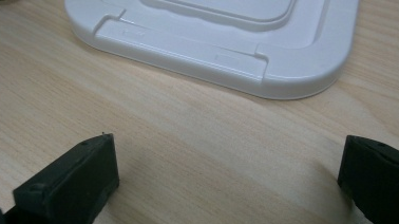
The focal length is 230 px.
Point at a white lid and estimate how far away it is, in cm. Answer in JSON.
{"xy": [279, 68], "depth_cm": 10.9}
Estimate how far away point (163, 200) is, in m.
0.093
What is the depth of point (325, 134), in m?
0.107
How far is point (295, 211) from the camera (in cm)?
9.1
